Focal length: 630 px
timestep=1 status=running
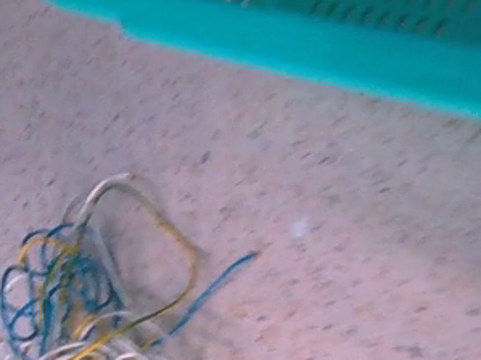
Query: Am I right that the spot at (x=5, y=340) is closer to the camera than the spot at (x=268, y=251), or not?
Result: No.
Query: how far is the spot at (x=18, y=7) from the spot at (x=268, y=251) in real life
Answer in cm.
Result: ~24.3 cm.
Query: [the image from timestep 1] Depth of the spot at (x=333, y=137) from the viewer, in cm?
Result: ~27.4 cm.
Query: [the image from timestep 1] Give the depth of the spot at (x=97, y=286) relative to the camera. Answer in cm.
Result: ~30.3 cm.
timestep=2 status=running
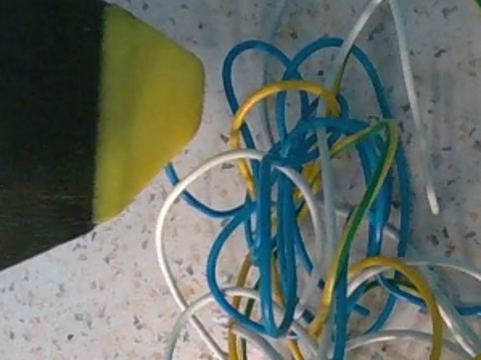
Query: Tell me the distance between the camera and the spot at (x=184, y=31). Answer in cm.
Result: ~18.4 cm.
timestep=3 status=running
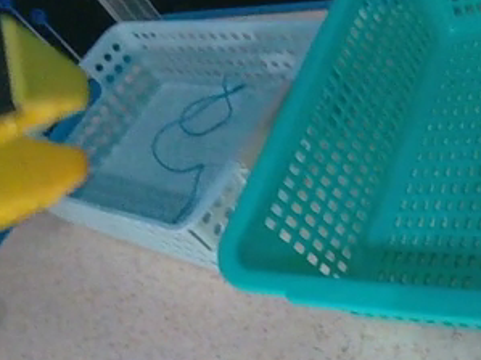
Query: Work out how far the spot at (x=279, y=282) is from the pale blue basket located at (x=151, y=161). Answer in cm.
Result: ~35.5 cm.
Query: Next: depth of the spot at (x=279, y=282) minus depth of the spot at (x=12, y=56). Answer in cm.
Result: ~8.4 cm.
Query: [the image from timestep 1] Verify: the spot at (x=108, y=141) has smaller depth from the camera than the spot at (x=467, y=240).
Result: No.
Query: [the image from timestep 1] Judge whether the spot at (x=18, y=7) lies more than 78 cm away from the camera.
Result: No.
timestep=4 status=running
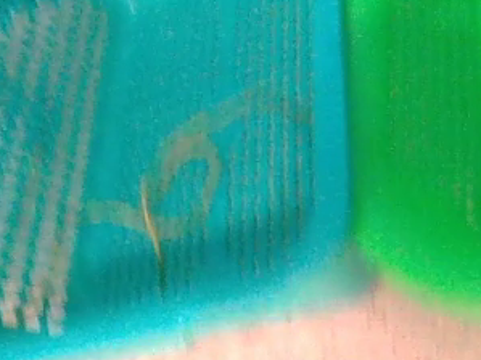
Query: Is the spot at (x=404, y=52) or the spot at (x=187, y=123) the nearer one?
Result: The spot at (x=404, y=52).
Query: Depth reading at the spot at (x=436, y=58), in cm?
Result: ~27.1 cm.
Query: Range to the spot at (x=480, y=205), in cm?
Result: ~26.8 cm.
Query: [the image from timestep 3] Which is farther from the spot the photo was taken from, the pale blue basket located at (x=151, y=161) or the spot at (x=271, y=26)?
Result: The pale blue basket located at (x=151, y=161).
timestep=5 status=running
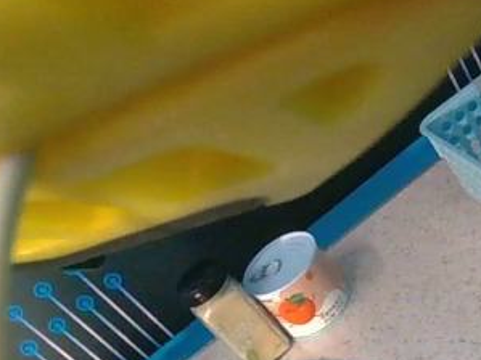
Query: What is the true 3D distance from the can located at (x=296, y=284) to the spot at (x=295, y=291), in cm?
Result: ~0.6 cm.
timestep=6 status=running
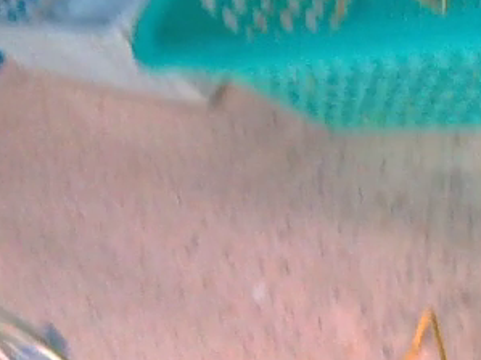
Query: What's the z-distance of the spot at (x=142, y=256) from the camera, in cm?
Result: ~38.8 cm.
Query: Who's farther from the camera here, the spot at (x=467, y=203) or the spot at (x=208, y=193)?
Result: The spot at (x=208, y=193).
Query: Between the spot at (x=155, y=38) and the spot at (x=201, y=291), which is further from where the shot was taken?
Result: The spot at (x=201, y=291).
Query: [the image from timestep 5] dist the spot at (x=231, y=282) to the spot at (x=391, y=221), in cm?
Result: ~18.1 cm.
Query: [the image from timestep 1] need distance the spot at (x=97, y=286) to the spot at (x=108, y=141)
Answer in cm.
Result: ~7.8 cm.
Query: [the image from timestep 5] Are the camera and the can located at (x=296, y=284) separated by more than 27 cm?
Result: Yes.
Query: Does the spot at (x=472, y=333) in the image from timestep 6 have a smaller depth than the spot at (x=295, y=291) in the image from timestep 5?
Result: Yes.
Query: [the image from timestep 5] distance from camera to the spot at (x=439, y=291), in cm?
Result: ~48.5 cm.
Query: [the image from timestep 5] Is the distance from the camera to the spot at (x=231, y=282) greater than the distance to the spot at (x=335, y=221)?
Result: No.
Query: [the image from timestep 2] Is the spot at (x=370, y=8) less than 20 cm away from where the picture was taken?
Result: Yes.
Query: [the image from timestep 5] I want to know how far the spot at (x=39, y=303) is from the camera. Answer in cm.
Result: ~66.2 cm.
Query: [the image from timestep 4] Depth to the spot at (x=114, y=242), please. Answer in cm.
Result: ~40.8 cm.
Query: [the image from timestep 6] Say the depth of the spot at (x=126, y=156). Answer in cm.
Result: ~45.6 cm.
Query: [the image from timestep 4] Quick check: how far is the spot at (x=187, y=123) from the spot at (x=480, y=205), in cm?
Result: ~21.0 cm.
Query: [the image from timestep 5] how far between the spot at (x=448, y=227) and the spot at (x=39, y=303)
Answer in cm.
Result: ~41.0 cm.
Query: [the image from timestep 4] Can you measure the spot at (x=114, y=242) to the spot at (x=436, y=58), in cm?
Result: ~23.1 cm.
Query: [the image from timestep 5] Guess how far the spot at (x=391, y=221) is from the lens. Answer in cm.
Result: ~60.2 cm.
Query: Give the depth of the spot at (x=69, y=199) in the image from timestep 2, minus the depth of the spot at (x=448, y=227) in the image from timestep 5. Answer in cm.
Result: -43.7 cm.
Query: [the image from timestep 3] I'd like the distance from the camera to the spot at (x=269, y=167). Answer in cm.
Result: ~39.4 cm.
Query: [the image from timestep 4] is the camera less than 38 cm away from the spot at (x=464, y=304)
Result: Yes.
